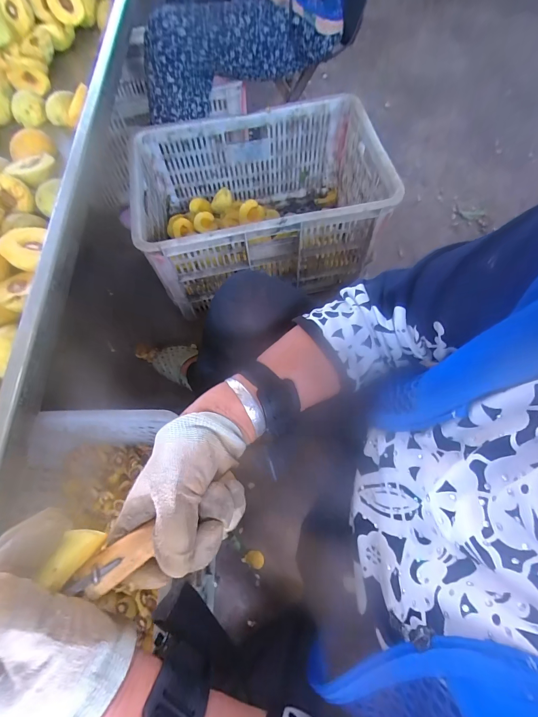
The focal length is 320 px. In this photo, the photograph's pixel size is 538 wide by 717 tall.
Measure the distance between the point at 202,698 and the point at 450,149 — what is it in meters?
1.322

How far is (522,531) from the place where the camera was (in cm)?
15.8

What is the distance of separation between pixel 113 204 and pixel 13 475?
70.3cm

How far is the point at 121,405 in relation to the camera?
847 millimetres

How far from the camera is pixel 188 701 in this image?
7.50 inches

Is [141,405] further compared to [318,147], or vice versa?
[141,405]

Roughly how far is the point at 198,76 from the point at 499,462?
2.935 feet

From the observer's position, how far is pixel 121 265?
34.00 inches

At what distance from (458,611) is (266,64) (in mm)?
936

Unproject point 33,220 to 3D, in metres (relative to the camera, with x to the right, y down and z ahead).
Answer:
(-0.323, -0.189, 0.439)

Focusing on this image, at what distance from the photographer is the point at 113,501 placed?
625 mm

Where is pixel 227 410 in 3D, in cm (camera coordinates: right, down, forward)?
(-3.4, 4.3, 26.7)

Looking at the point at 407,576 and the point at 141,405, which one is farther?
the point at 141,405

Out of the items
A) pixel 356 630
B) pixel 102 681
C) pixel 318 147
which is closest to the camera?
pixel 102 681

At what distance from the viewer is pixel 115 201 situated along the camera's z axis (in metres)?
0.888

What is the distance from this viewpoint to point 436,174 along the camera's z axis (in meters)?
0.935

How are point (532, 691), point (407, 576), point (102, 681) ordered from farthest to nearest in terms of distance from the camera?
point (407, 576), point (102, 681), point (532, 691)

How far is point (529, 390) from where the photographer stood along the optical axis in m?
0.163

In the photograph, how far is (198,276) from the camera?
68.2cm

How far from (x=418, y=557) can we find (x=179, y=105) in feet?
2.912

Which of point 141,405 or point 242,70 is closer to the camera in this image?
point 242,70

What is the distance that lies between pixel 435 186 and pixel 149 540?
1.088 metres

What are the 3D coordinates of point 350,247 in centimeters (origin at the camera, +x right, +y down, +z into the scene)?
(17.6, -24.0, 68.9)
